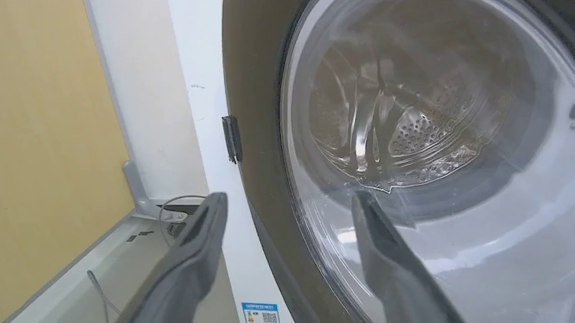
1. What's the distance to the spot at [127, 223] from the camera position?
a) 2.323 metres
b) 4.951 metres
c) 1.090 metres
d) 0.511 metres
c)
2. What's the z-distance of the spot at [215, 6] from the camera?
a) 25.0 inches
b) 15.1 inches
b)
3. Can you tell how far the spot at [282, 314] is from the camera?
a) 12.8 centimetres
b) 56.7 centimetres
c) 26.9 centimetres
b)
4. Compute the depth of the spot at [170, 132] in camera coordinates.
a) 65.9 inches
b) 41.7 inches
b)
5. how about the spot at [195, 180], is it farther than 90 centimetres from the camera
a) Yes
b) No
a)
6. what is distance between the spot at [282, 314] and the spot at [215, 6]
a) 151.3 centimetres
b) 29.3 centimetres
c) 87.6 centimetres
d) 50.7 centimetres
d)
